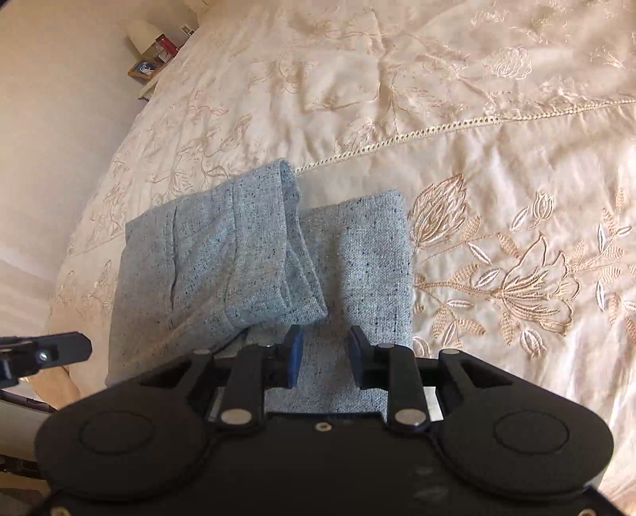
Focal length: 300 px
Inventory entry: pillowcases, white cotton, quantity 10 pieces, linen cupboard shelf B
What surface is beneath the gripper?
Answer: It is a bed covered with a pale, floral-embroidered bedspread.
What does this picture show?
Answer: A black gripper is positioned over a folded grey garment lying on a bed with a cream embroidered cover.
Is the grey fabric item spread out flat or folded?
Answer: Folded
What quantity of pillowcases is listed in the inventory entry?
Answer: 10 pieces
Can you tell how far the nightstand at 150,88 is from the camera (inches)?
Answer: The depth is 56.4 inches.
